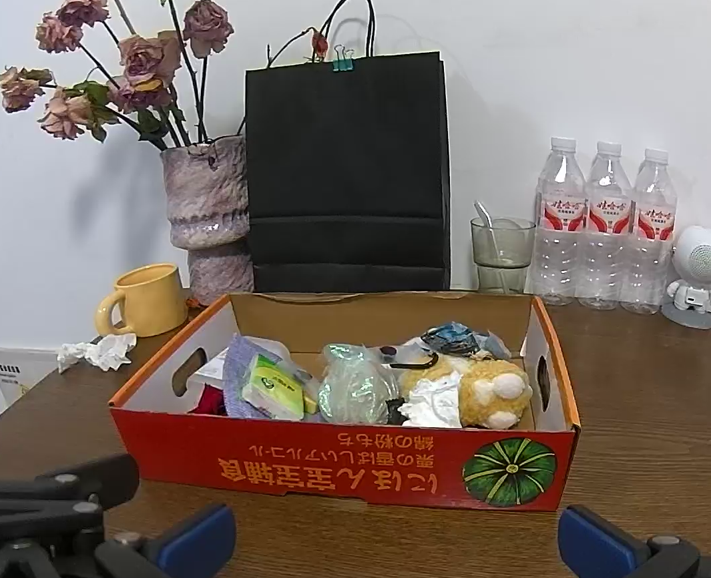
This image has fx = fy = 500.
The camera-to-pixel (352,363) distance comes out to 0.39 meters.
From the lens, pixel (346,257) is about 0.64 meters away.
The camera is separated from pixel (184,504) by 0.33 meters.
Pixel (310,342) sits 0.54 meters from the camera.
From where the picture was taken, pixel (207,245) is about 0.68 meters away.
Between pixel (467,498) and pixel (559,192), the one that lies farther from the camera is pixel (559,192).
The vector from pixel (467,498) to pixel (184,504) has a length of 0.21 meters.
